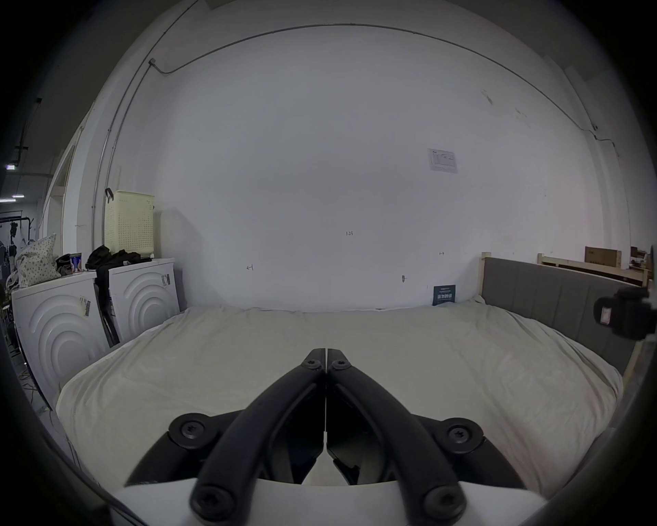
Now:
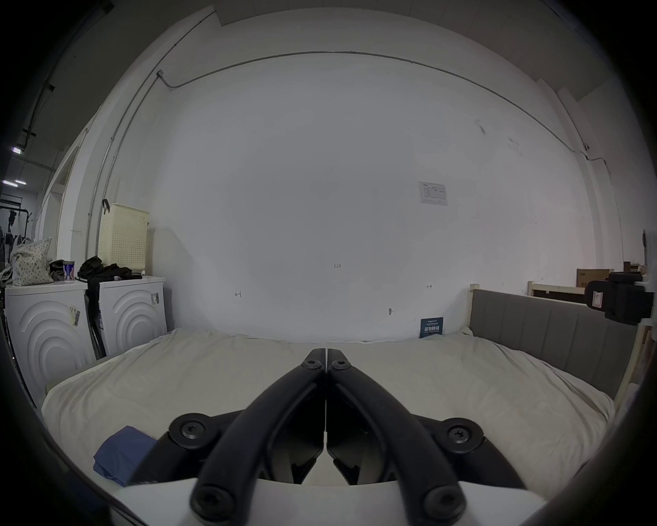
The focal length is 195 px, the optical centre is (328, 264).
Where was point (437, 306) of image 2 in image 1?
[449, 273]
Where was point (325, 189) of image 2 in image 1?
[333, 158]
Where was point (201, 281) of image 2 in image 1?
[212, 257]
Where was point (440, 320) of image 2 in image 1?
[453, 287]
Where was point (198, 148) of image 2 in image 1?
[200, 127]
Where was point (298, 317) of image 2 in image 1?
[312, 287]
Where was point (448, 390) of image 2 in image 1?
[465, 354]
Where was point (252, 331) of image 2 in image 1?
[266, 303]
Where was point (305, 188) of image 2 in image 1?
[312, 157]
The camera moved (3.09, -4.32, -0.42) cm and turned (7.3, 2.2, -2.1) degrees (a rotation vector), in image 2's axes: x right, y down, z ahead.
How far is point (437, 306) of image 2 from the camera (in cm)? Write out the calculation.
Same point in image 1: (449, 273)
Lens distortion: too large to triangulate
Depth ≈ 117.4 cm
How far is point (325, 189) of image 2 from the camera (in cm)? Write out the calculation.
Same point in image 1: (333, 158)
Lens distortion: too large to triangulate
Depth ≈ 118.4 cm
